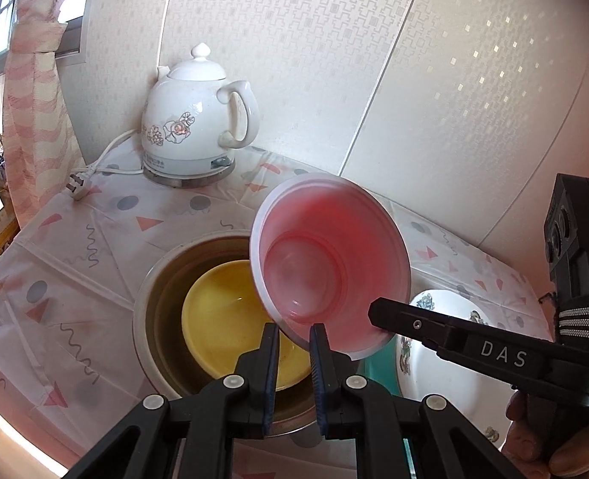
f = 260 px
larger camera distance point (229, 181) or point (489, 191) = point (489, 191)
camera range to point (209, 329) = 18.7 cm
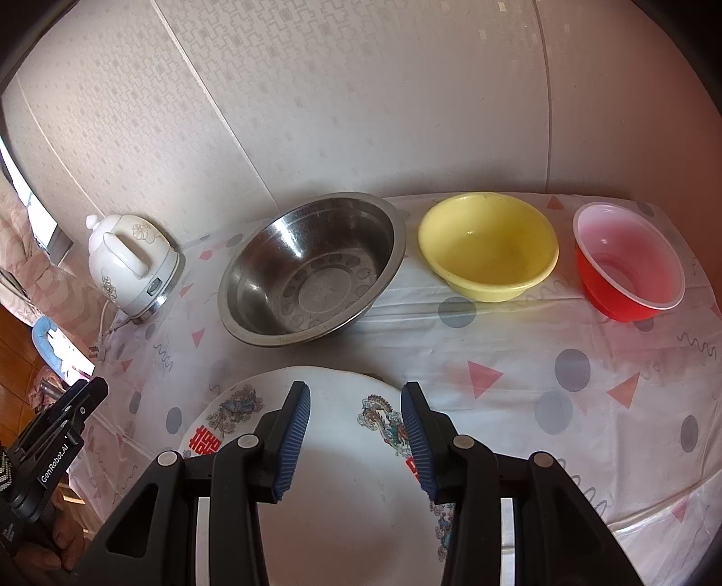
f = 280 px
larger camera distance point (192, 202) or point (264, 152) = point (192, 202)
camera range to point (512, 222) = 21.6 cm
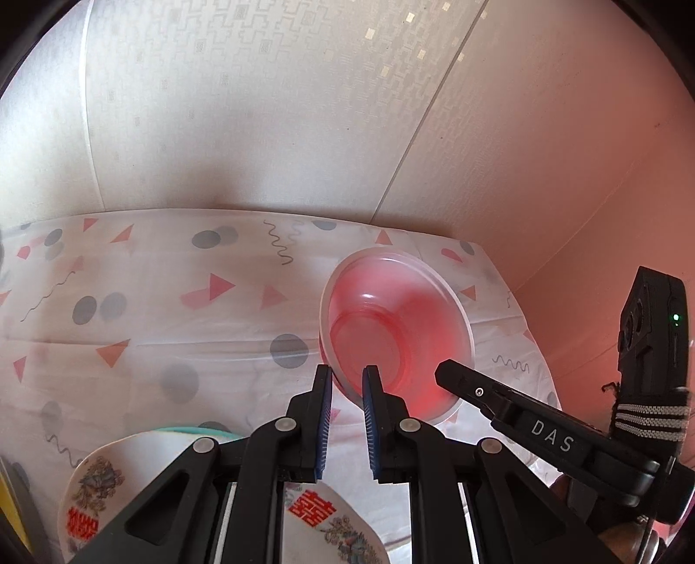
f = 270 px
larger camera distance point (505, 306) or point (290, 121) = point (505, 306)
camera range to point (379, 113) = 24.7 cm
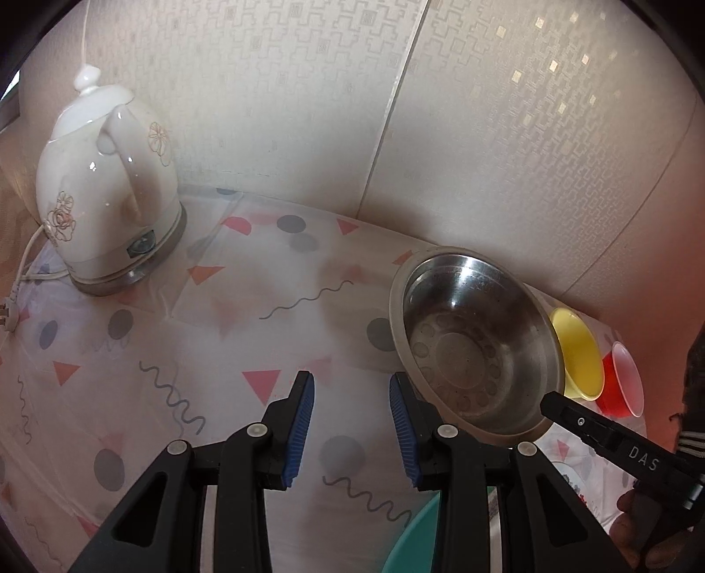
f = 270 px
larger camera distance point (379, 414) or point (315, 246) = point (315, 246)
camera range to point (158, 258) = 20.5 cm
